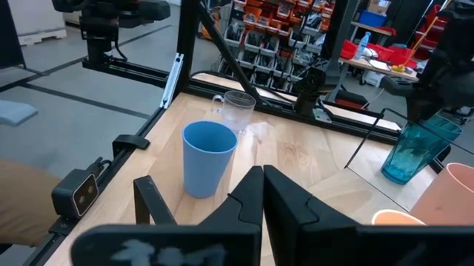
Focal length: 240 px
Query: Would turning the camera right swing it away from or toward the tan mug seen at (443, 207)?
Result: toward
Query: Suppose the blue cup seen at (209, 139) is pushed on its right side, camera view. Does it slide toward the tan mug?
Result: no
